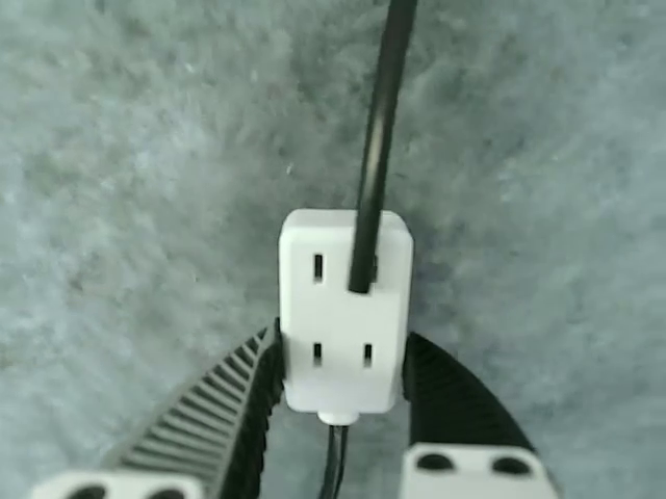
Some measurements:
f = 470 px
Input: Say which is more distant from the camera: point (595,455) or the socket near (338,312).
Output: I think point (595,455).
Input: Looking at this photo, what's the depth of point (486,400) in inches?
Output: I'd estimate 3.6 inches.
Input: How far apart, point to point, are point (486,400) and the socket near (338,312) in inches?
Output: Around 1.4 inches.
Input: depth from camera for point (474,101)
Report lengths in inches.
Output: It's 4.2 inches away.
